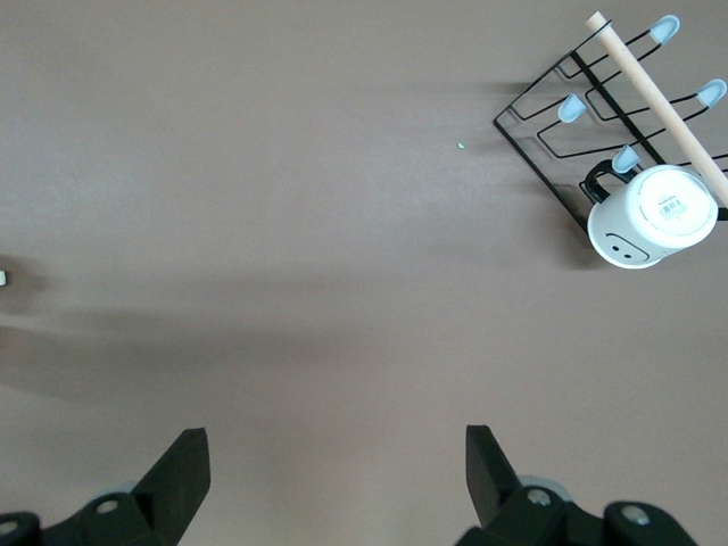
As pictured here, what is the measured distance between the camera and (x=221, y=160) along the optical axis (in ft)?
1.906

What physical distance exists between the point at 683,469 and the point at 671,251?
38.3cm

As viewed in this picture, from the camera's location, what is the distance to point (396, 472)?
2.095ft

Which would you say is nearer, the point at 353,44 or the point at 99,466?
the point at 353,44

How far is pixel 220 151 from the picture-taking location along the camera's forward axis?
1.900 feet

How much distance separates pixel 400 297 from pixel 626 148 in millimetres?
313

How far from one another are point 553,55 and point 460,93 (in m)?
0.129

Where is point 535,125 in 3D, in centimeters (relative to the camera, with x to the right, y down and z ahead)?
(22.0, -19.5, 57.1)

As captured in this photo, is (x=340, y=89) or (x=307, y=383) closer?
(x=340, y=89)

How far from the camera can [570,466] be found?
0.632 meters

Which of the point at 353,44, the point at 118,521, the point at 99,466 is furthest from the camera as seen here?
the point at 99,466

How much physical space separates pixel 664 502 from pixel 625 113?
1.822ft

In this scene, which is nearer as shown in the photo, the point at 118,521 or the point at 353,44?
the point at 118,521

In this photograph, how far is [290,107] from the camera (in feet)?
1.870

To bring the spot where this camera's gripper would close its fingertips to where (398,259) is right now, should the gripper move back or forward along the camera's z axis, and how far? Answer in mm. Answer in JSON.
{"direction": "forward", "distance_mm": 433}

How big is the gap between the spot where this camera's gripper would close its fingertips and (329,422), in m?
0.492

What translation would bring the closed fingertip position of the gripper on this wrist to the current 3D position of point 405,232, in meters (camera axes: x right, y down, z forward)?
(0.063, -0.116, 0.428)

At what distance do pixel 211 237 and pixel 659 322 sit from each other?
62.6 cm

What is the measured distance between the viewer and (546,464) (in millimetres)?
632

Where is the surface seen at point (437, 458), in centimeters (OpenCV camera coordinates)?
(10.2, 26.7, 63.5)

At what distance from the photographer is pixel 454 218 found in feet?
1.929

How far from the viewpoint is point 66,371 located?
2.046 feet

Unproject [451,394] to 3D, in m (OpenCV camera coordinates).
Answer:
(0.119, 0.169, 0.621)

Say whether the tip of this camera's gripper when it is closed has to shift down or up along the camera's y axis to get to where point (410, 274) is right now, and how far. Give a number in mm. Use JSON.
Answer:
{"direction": "up", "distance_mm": 60}

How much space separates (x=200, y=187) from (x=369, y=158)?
0.747 feet

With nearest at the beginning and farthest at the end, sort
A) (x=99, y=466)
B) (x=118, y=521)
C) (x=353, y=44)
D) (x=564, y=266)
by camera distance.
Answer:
(x=118, y=521) < (x=353, y=44) < (x=564, y=266) < (x=99, y=466)

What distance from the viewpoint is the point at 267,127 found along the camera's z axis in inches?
22.60
